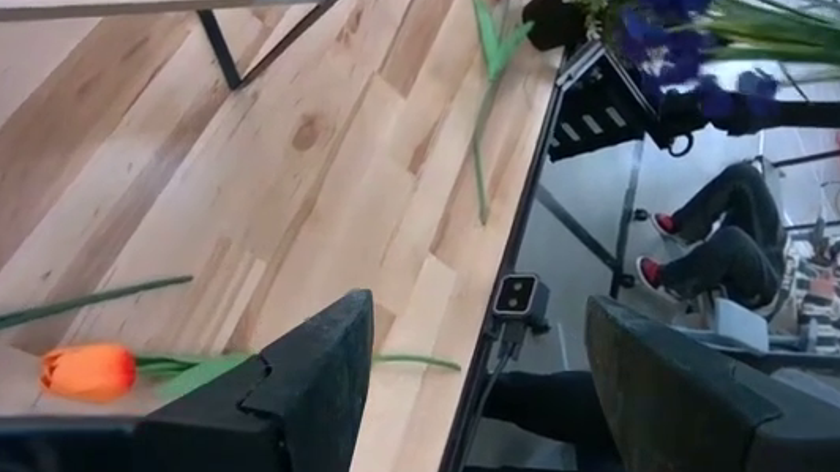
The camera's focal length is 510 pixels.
How wide is the orange tulip at pixel column 90, row 373 from the gripper's point of view (cm)?
About 2.9 centimeters, judging by the image.
From the orange tulip at pixel column 90, row 373, how far is the green stem at pixel column 430, row 360 (cm)?
Estimated: 27.2 centimeters.
What's the distance to the green stem at pixel column 430, row 360 from the camera position (cm)?
Somewhere near 47.5 centimeters.
